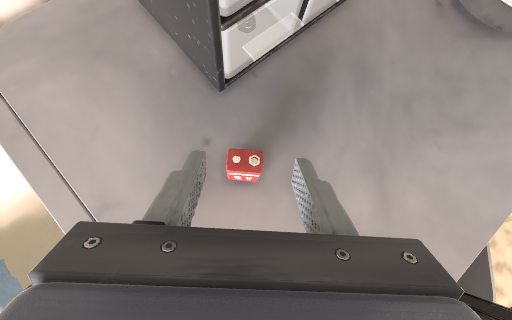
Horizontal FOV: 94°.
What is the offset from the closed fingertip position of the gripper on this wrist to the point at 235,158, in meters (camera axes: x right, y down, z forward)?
(-0.010, -0.006, 0.003)

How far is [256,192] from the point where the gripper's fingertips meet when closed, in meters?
0.054

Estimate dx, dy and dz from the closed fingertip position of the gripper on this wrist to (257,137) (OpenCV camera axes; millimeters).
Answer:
(5, -26, 59)

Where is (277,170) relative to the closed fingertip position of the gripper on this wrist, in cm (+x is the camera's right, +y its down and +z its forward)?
(2.4, 0.5, 5.4)

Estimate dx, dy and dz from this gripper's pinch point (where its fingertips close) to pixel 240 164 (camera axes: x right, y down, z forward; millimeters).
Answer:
(-7, -2, 7)

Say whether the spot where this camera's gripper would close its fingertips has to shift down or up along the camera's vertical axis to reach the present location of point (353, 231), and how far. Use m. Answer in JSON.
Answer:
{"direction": "down", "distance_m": 0.025}

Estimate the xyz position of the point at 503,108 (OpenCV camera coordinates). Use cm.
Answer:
(26.3, -5.5, 25.3)

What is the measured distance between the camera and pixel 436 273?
68 millimetres

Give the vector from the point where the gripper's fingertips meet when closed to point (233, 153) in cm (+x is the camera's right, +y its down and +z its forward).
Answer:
(-1.2, -1.0, 0.8)

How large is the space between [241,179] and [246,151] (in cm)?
3.8

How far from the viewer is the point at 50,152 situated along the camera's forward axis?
0.204m

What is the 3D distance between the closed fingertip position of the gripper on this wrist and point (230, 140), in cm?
6.4

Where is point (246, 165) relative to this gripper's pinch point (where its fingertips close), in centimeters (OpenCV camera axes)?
(-0.3, -0.1, 0.7)

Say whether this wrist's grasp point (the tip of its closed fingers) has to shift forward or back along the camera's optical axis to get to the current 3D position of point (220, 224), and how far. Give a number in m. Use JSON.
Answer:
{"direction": "forward", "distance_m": 0.040}

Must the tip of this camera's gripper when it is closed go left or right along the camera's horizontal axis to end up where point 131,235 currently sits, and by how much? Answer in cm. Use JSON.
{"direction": "left", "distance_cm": 3.2}

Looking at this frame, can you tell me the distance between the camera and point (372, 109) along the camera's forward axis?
0.239 metres

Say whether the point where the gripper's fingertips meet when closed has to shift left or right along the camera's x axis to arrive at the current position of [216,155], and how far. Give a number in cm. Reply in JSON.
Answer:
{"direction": "left", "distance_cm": 3.2}

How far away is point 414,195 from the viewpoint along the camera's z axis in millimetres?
224

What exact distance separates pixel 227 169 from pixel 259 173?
0.075 ft
